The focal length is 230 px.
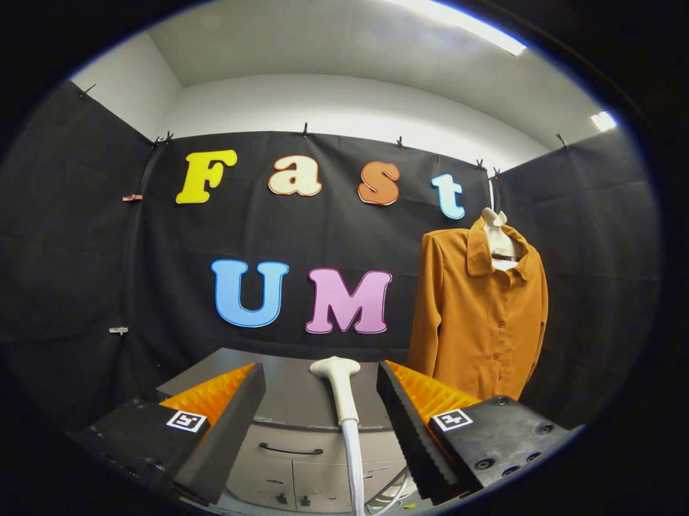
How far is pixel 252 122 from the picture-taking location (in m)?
1.08

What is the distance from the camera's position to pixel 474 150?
1.32 m

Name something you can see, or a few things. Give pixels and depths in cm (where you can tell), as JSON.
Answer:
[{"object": "drawer handle", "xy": [291, 450]}, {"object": "orange shirt", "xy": [479, 322], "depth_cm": 46.3}]

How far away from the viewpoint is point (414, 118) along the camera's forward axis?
1286 mm

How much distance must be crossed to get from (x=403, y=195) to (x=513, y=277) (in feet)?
2.38

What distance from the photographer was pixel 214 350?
32.66 inches

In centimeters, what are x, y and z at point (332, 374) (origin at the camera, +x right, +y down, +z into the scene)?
(-2.0, 27.4, 42.6)

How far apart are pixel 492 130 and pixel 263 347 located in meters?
2.48

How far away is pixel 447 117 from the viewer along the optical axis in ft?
4.46

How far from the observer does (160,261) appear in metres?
0.82

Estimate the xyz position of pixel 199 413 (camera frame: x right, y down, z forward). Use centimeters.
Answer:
(-6.3, 7.9, 6.6)

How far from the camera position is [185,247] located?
0.85 meters

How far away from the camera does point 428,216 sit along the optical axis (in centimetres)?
107.9

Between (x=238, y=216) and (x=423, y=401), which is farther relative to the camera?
(x=238, y=216)

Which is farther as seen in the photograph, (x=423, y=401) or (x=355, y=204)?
(x=355, y=204)

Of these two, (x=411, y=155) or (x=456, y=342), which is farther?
(x=411, y=155)

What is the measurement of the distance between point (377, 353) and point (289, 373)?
22.30 inches

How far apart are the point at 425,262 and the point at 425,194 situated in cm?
74.3
